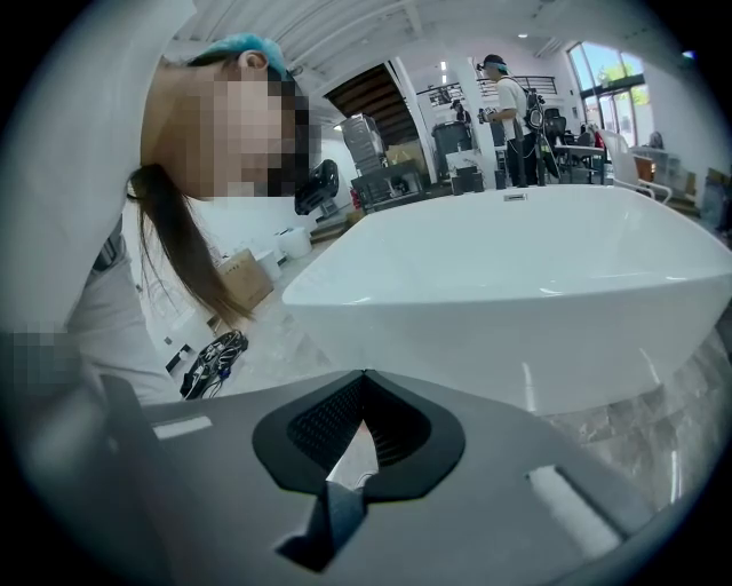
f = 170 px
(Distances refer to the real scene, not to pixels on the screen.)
Give me the direct distance from the point at column 315, row 242 to the point at column 510, row 272. Answer in a sentence.
distance from the point at column 315, row 242 to the point at column 510, row 272 is roughly 332.9cm
Depth ordering question: the point at column 510, row 272 in front of the point at column 361, row 159 relative to the camera? Answer yes or no.
Yes.
How far is the point at column 263, row 356 from where the picture was taken? Answer in a sentence.
Seen from the camera, the point at column 263, row 356 lies at a depth of 111.1cm.
the point at column 422, row 143 vs the point at column 223, row 372, which is further away
Answer in a sentence.
From the camera's viewpoint, the farther of the point at column 422, row 143 and the point at column 223, row 372 is the point at column 422, row 143.
Tell me if the point at column 295, row 306 is nearer to the camera than 20cm. Answer yes or no.
No.
Give me the range from the camera to the point at column 315, row 242. Answer in a sentence.
From the lens, the point at column 315, row 242 is about 338.4cm away.
